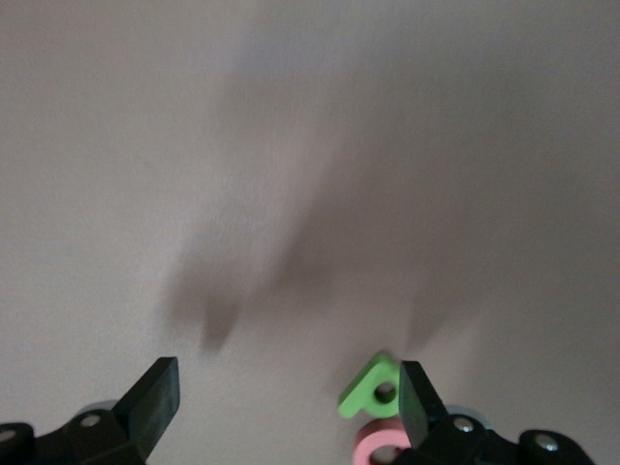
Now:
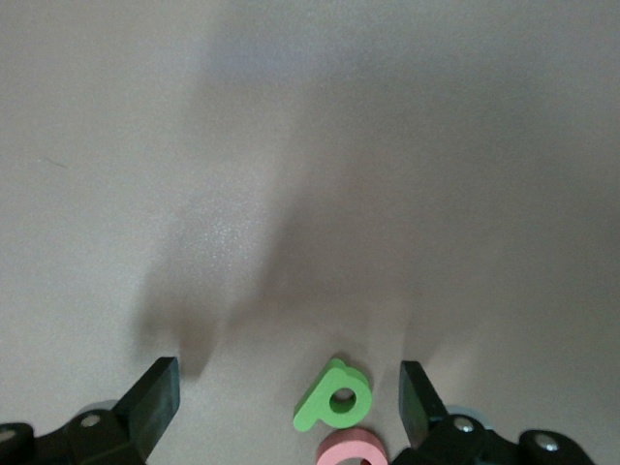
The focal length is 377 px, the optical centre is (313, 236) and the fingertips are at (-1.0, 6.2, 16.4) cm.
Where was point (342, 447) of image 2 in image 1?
[380, 434]
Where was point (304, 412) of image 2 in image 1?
[349, 401]
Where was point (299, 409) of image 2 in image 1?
[345, 398]
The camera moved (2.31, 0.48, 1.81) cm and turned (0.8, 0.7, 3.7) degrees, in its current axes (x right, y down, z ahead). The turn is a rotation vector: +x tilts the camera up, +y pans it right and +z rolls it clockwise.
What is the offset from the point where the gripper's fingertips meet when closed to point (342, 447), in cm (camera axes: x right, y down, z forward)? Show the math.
Match in image 1: (380, 434)
Lens distortion: small
Corrected for the turn = (380, 434) rotated by (-0.8, -0.7, -3.7) degrees = (389, 436)
Parallax in x = 389 - 342 = 47 px
Pixels from centre = 389 - 313 = 76 px
Depth = (focal length * move right - pixels from centre * move ahead) / parallax = (377 * 2.31 - 76 * 1.81) / 47 = (870.87 - 137.56) / 47 = 733.31 / 47 = 15.6 cm
Right of the camera = (x - centre x) * depth / focal length = (342 - 313) * 15.6 / 377 = 1.2 cm
Down from the camera = (y - centre y) * depth / focal length = (447 - 236) * 15.6 / 377 = 8.7 cm
From the fingertips = (right, down, depth) - fingertips = (1.2, 8.7, 15.6) - (-1.0, 6.2, 16.4) = (2.2, 2.5, -0.8) cm
Would closing now pinch that exact spot? no
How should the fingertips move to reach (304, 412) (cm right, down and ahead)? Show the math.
Match in image 1: (349, 401)
Lens distortion: small
Corrected for the turn = (349, 401) rotated by (-0.8, -0.7, -3.7) degrees = (355, 405)
Parallax in x = 355 - 304 = 51 px
Pixels from centre = 355 - 313 = 42 px
Depth = (focal length * move right - pixels from centre * move ahead) / parallax = (377 * 2.31 - 42 * 1.81) / 51 = (870.87 - 76.02) / 51 = 794.85 / 51 = 15.6 cm
Right of the camera = (x - centre x) * depth / focal length = (304 - 313) * 15.6 / 377 = -0.4 cm
Down from the camera = (y - centre y) * depth / focal length = (412 - 236) * 15.6 / 377 = 7.3 cm
From the fingertips = (right, down, depth) - fingertips = (-0.4, 7.3, 15.6) - (-1.0, 6.2, 16.4) = (0.6, 1.1, -0.8) cm
Would closing now pinch that exact spot? maybe
